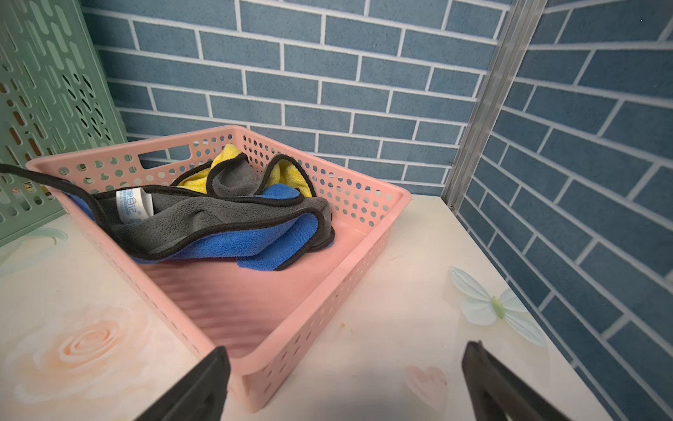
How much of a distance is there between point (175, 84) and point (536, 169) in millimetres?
589

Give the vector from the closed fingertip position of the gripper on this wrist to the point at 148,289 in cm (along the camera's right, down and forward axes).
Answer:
(-12.0, -0.9, 5.2)

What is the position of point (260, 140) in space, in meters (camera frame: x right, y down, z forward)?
(-0.134, -0.122, 0.402)

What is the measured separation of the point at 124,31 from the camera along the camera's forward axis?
35.4 centimetres

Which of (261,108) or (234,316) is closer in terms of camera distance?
(234,316)

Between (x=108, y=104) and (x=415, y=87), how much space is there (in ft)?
1.600

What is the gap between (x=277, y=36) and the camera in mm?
372

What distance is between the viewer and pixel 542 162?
0.343 meters

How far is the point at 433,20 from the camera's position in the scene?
1.227 ft

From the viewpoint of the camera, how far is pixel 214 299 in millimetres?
240

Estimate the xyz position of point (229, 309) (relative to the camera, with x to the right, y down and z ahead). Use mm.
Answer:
(-109, 84, 233)

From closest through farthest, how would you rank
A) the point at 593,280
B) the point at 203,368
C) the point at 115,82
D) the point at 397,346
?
the point at 203,368, the point at 397,346, the point at 593,280, the point at 115,82

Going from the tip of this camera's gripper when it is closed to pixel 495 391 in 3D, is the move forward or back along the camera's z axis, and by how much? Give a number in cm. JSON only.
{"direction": "back", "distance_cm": 2.1}

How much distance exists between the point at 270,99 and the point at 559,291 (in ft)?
1.690

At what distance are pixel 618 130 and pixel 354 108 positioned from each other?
34.5 cm

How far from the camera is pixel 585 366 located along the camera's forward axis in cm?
27.7

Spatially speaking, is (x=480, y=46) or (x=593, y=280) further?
(x=480, y=46)

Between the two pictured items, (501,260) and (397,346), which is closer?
(397,346)

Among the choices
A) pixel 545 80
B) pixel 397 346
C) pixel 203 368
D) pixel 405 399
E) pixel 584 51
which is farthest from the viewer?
pixel 545 80

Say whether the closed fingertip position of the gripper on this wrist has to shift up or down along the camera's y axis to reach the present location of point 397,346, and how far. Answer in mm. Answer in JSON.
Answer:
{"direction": "down", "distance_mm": 65}

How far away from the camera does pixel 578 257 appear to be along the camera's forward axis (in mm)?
290

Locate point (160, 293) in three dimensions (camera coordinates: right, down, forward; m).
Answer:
(-0.109, 0.043, 0.143)

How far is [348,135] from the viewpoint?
0.462 m

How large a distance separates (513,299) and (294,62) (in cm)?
45.7

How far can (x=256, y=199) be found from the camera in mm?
283

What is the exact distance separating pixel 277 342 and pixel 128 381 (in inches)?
5.67

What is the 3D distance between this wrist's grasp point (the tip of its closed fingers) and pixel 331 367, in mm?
131
